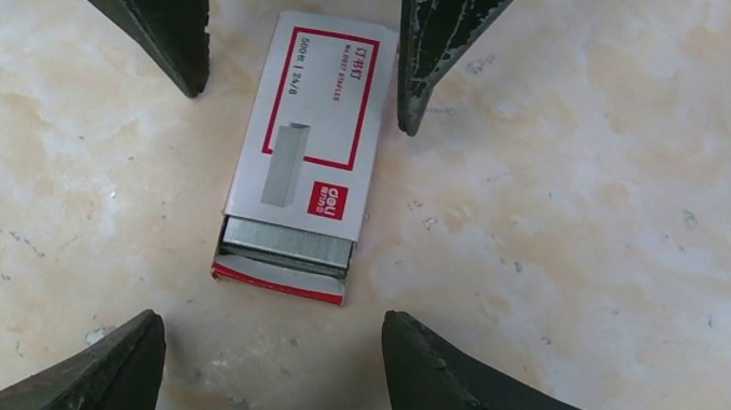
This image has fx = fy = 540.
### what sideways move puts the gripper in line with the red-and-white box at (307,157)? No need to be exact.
Right: 9 mm

